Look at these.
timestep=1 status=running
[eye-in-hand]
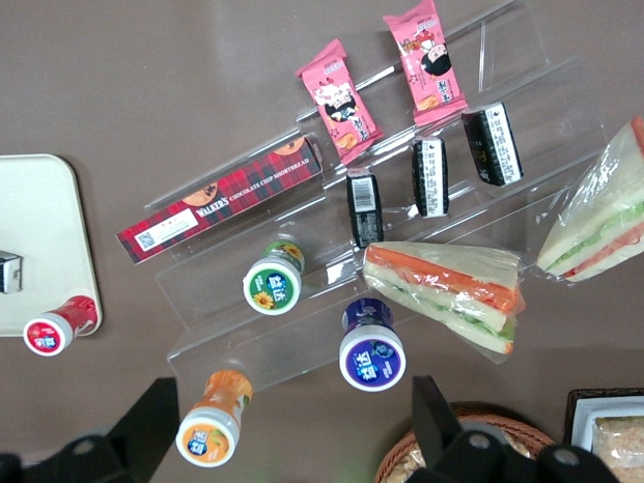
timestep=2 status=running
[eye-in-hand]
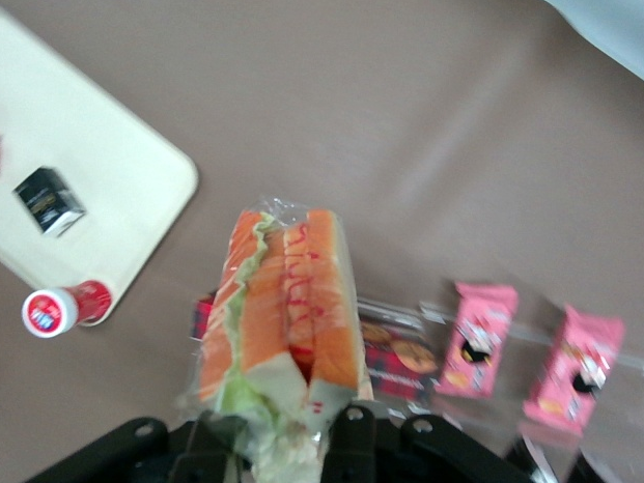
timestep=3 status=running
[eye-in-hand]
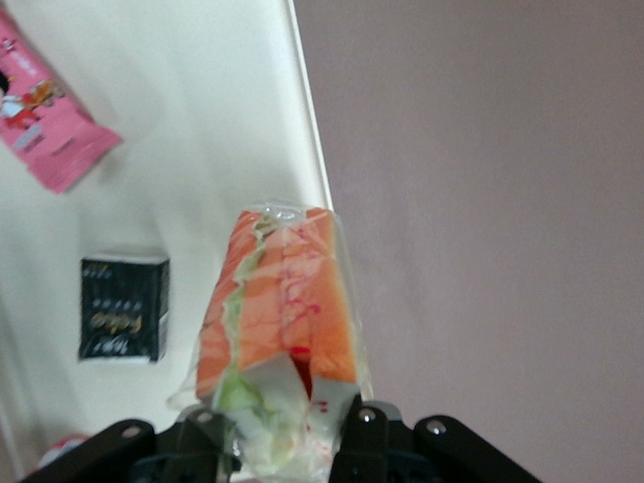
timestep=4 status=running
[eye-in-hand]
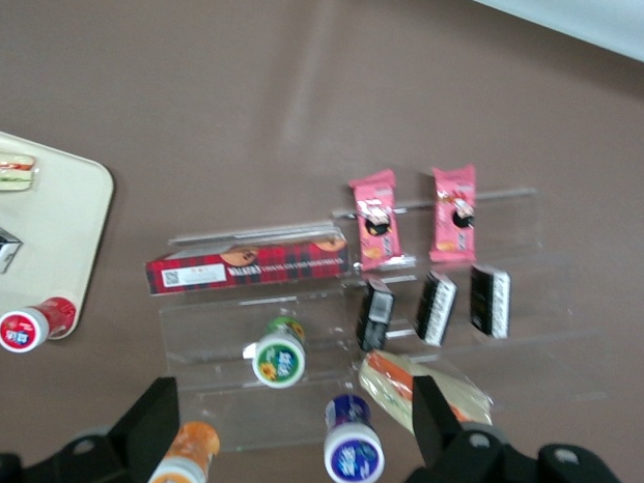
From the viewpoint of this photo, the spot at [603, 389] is 0.605 m away.
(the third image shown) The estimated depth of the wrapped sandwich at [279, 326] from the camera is 0.116 m.
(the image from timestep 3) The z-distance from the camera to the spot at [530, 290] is 0.313 m.
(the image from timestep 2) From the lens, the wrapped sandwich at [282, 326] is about 0.123 m away.
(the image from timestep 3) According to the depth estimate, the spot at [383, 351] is 0.312 m from the camera.
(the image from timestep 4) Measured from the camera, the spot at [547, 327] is 0.597 m away.
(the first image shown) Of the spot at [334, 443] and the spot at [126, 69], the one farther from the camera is the spot at [334, 443].
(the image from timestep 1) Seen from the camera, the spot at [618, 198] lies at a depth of 0.292 m.
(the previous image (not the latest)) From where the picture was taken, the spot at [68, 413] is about 0.301 m away.
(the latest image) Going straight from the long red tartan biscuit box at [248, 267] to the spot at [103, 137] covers 0.300 m.
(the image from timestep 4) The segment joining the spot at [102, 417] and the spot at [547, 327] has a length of 0.686 m.
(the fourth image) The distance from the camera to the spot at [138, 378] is 0.594 m.
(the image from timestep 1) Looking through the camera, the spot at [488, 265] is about 0.328 m away.
